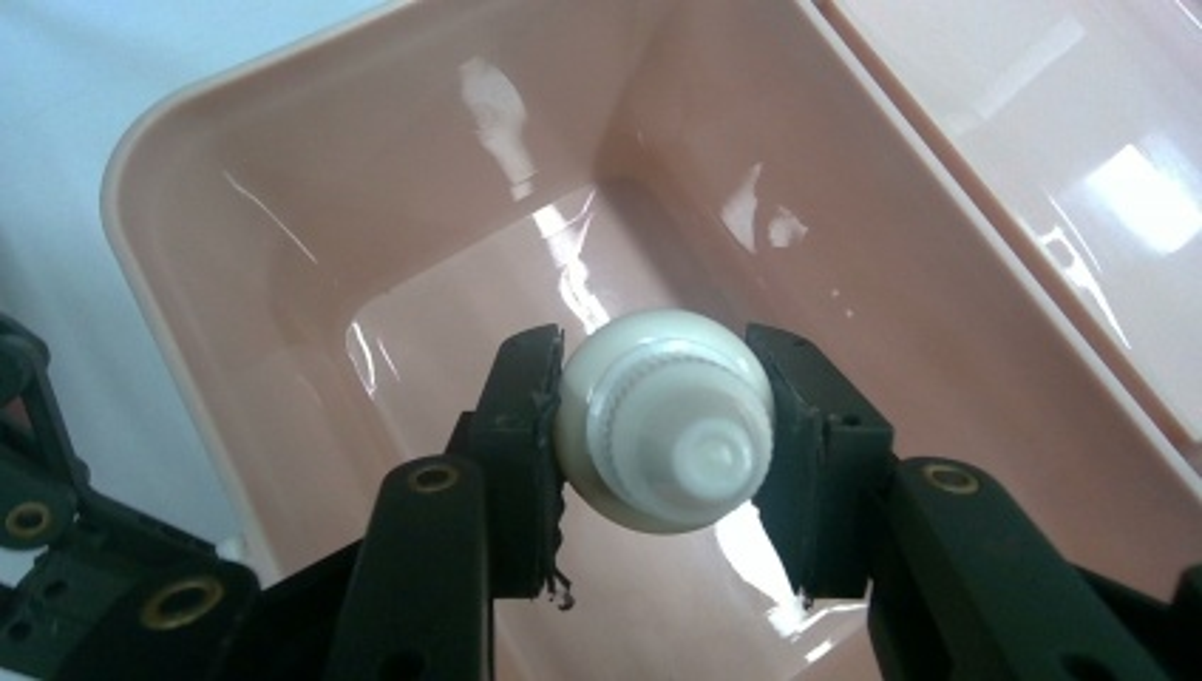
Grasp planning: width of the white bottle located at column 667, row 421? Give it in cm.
2.8 cm
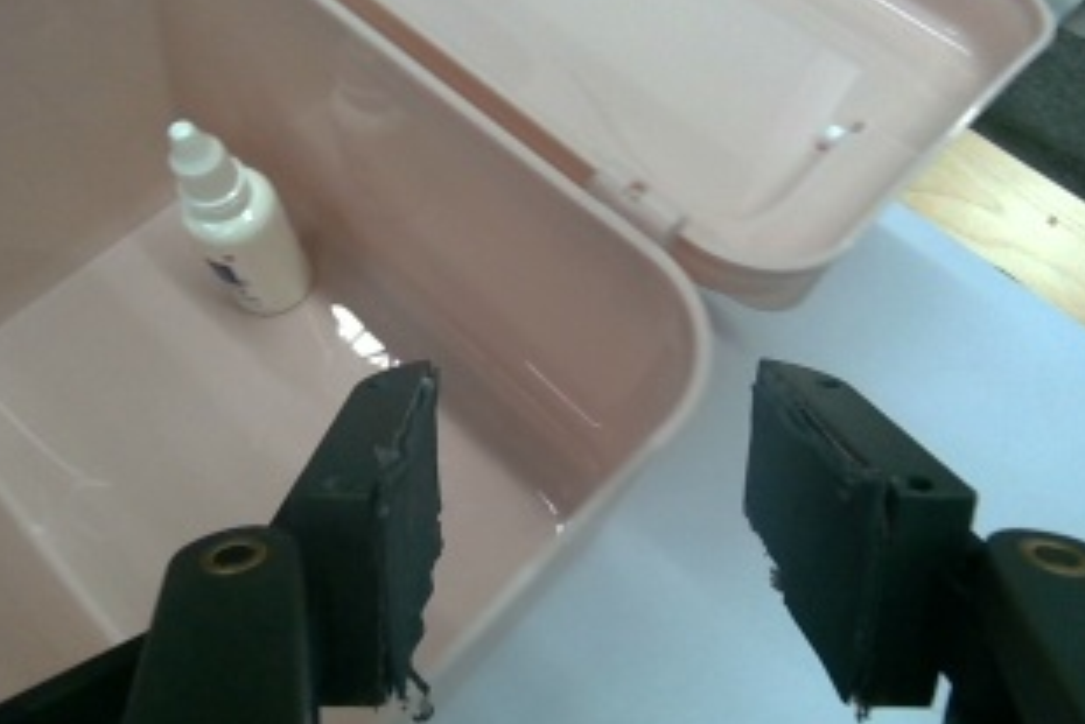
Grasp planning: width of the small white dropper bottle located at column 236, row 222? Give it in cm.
2.9 cm
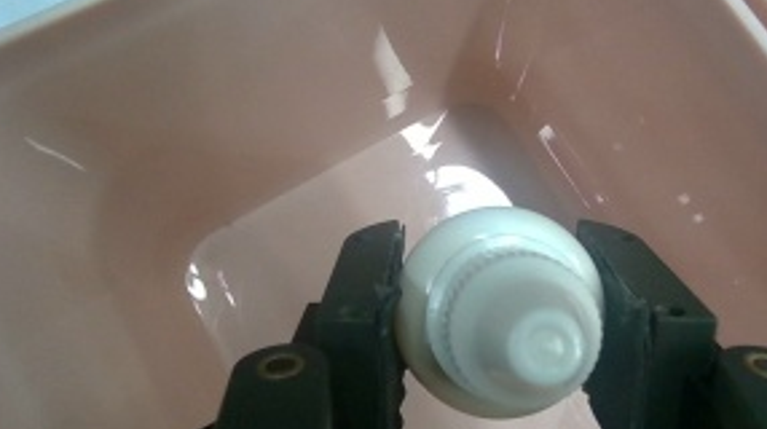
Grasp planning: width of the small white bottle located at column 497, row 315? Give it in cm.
2.8 cm
